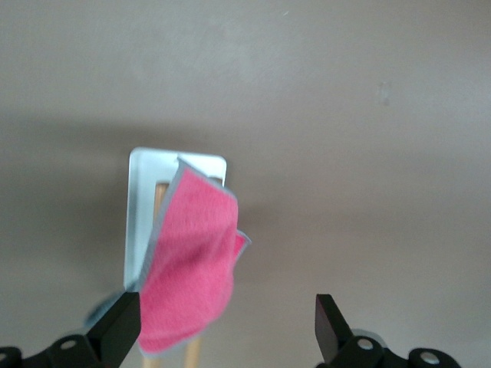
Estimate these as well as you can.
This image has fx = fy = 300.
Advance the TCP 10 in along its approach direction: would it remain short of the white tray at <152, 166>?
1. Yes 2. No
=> 2
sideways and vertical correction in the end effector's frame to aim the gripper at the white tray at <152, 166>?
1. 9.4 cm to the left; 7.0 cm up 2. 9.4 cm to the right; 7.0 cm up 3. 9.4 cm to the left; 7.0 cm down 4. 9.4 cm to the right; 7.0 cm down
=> 1
